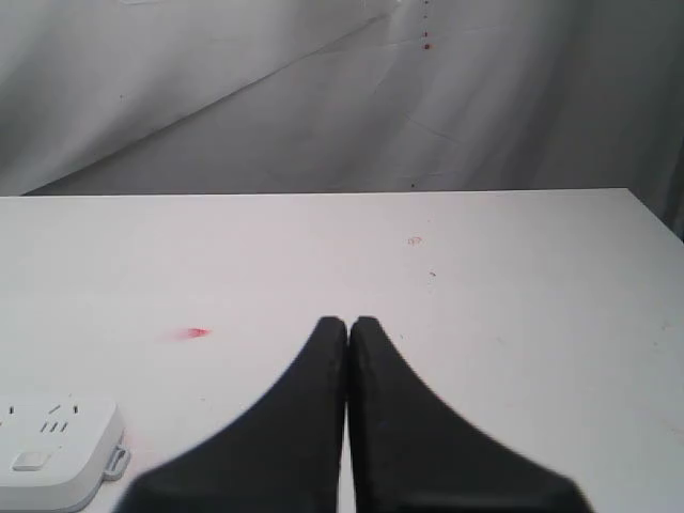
<question>In a straight line, how far is the power strip from the fingertips (mm)? Roughly is fine.</question>
<answer>266 mm</answer>
